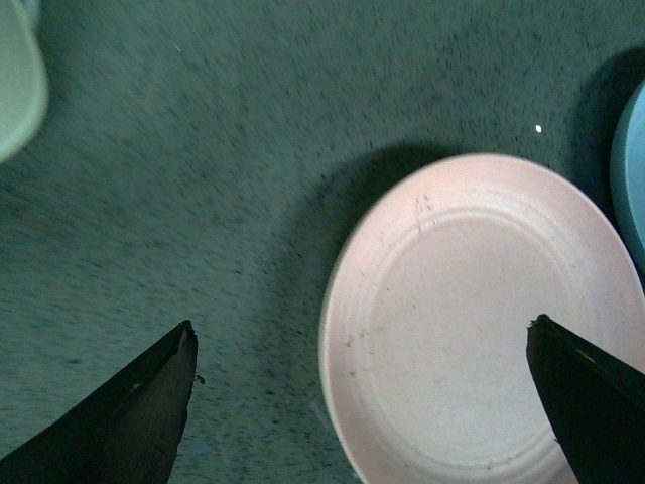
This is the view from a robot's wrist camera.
the light blue plate at (628, 148) forward distance from tips along the tool axis: 20.8 cm
end effector lateral offset to the cream-beige round plate at (485, 242): Right: 9.9 cm
gripper lateral delta to the light blue plate at (628, 148): Right: 21.3 cm
approach-axis distance from the gripper tips to the cream-beige round plate at (485, 242): 15.4 cm
